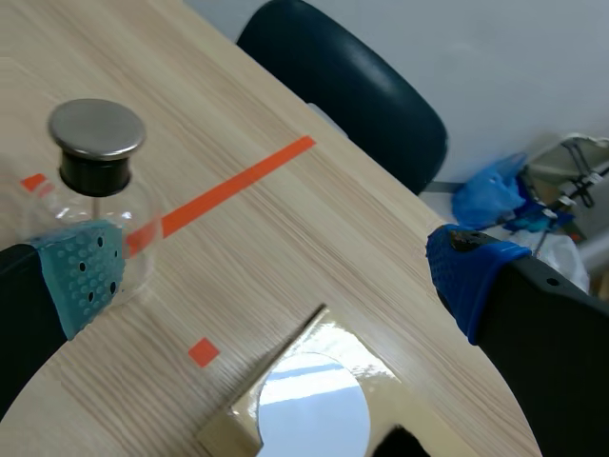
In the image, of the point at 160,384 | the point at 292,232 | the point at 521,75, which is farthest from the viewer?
the point at 521,75

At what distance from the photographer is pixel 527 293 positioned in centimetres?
7.5

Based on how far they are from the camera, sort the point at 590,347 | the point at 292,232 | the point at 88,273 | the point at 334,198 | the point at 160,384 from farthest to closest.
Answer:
the point at 334,198 → the point at 292,232 → the point at 160,384 → the point at 88,273 → the point at 590,347

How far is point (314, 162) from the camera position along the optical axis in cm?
51.4

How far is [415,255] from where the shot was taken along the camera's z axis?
48.3 centimetres

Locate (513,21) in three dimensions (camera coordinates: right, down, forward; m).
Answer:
(0.636, -0.644, 1.152)

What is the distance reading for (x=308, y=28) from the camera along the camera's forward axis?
2.116 ft

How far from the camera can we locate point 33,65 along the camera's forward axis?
417 mm

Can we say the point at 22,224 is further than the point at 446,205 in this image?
No

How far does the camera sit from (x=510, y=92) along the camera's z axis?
4.616 ft

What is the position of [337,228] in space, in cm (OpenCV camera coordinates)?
(3.2, 0.2, 45.5)

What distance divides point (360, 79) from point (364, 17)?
514 millimetres

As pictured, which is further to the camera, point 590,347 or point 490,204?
point 490,204

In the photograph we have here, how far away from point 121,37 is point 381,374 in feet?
1.78

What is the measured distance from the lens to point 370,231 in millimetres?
476

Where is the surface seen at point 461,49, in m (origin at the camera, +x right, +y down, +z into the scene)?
(0.481, -0.568, 1.179)

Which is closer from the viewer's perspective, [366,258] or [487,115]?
[366,258]

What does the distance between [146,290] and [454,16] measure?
45.73 inches

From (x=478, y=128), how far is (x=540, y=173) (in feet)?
2.01

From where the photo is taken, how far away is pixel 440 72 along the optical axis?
4.035 ft

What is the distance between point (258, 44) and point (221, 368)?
1.896 feet

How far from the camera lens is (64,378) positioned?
0.859ft

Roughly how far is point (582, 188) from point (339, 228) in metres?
1.57
